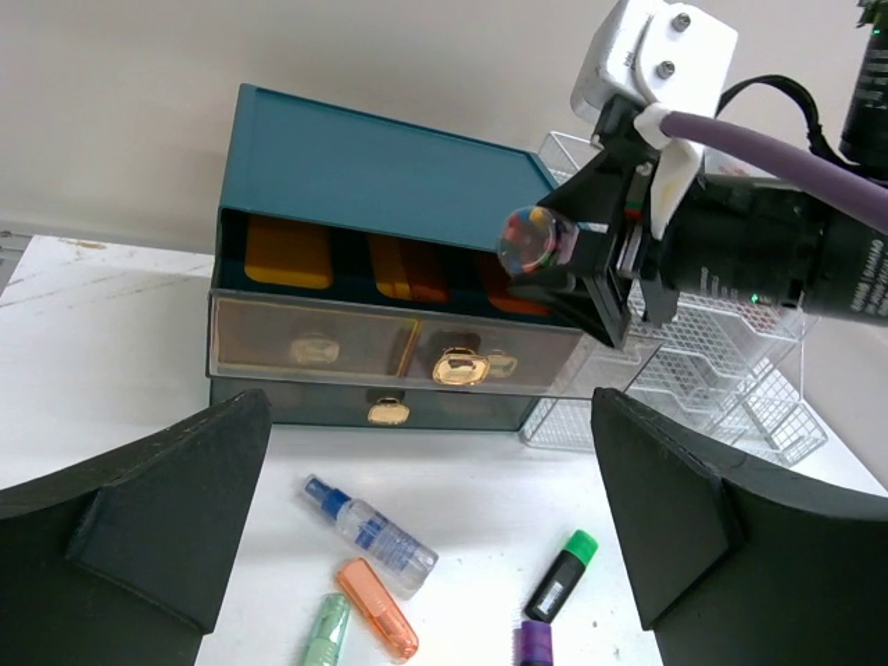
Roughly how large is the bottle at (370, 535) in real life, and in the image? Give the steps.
True size ≈ 12.8 cm
Edge pixels: (304, 487), (426, 576)
Size in the image = √((426 - 304)² + (576 - 487)²) = 151 px
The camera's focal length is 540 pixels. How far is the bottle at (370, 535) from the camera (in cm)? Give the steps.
Depth = focal length · true size / size in the image = 540 · 12.8 / 151 = 45.8 cm
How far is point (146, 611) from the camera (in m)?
0.091
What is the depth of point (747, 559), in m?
0.073
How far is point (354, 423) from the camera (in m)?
0.545
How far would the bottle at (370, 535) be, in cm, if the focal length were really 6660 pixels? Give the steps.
Depth = focal length · true size / size in the image = 6660 · 12.8 / 151 = 564.6 cm
